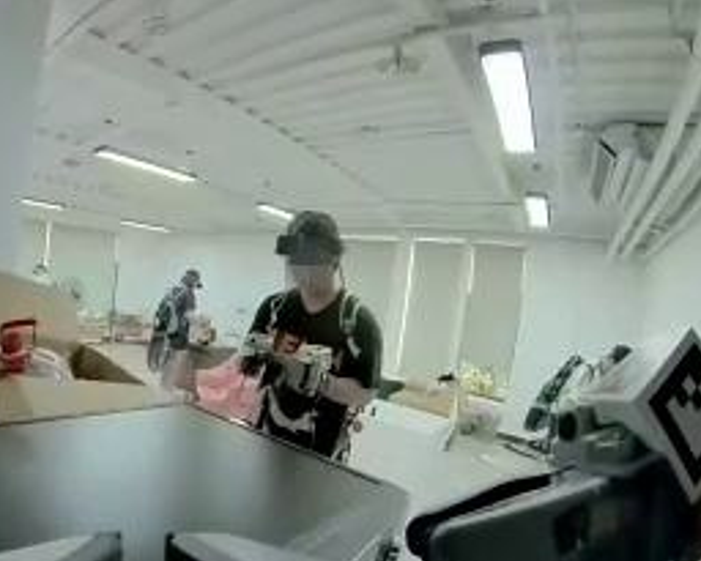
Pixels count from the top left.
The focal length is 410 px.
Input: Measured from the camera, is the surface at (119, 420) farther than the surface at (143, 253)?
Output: No.
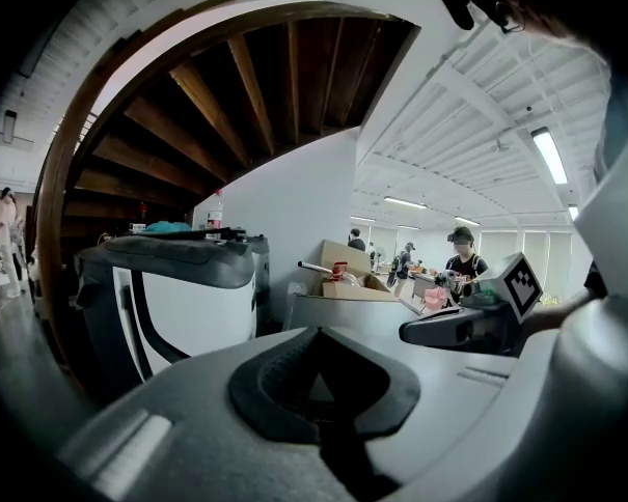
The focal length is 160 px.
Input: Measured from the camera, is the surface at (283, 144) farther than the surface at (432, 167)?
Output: No.
